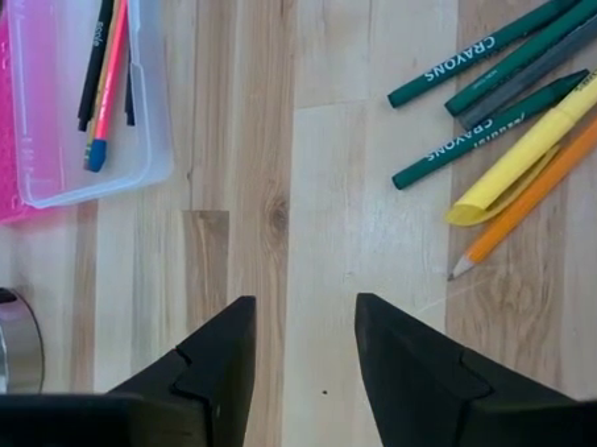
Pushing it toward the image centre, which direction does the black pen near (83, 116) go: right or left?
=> right
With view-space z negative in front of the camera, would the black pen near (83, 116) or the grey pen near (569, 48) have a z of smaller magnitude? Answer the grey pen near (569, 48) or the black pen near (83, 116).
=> the grey pen
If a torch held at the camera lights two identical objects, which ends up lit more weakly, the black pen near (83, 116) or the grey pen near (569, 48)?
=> the black pen
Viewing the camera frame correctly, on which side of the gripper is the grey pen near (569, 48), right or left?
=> right
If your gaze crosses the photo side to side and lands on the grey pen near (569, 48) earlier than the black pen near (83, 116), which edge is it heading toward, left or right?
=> left
